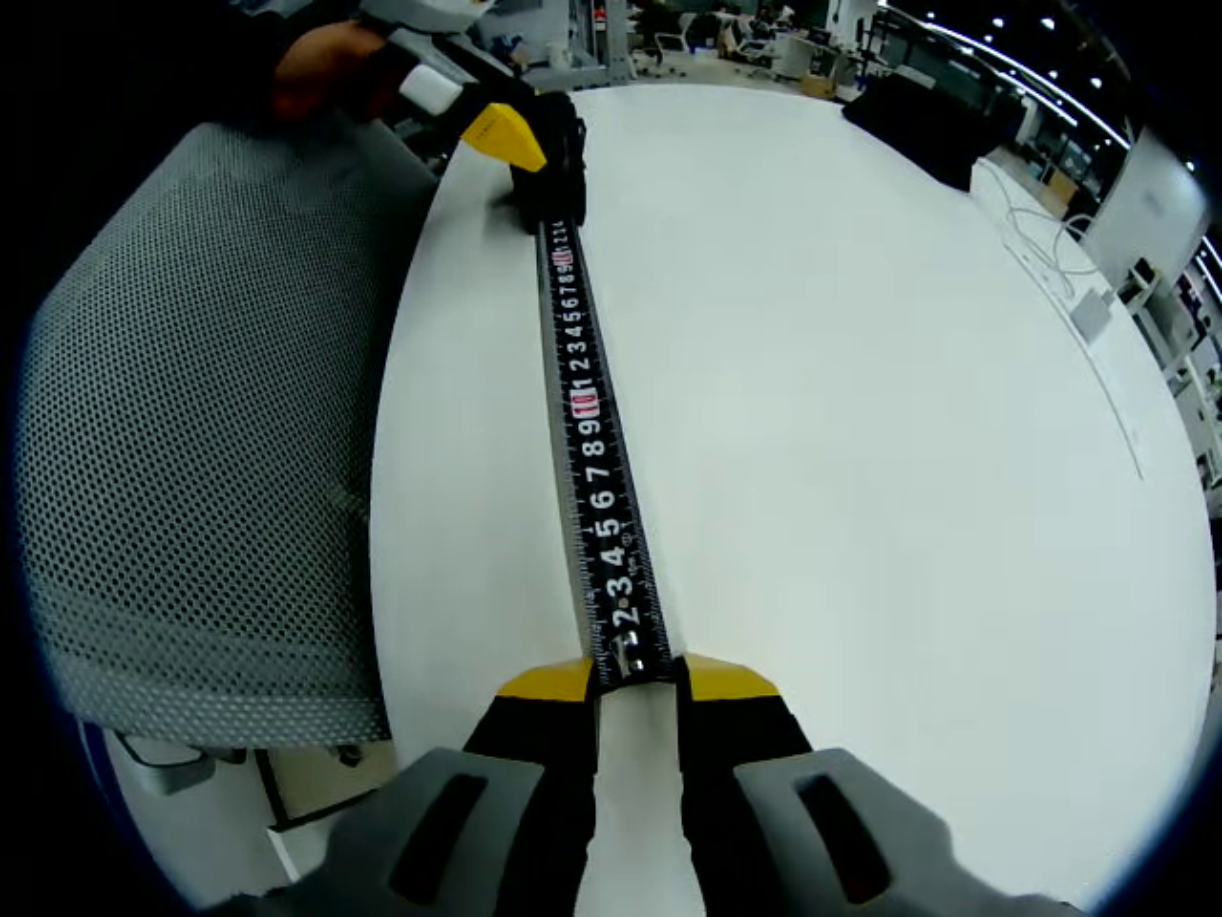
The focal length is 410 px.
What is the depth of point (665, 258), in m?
0.206
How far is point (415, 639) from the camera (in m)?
0.131
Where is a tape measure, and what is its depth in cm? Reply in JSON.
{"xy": [621, 621], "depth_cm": 12.0}
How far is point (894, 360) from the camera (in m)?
0.175
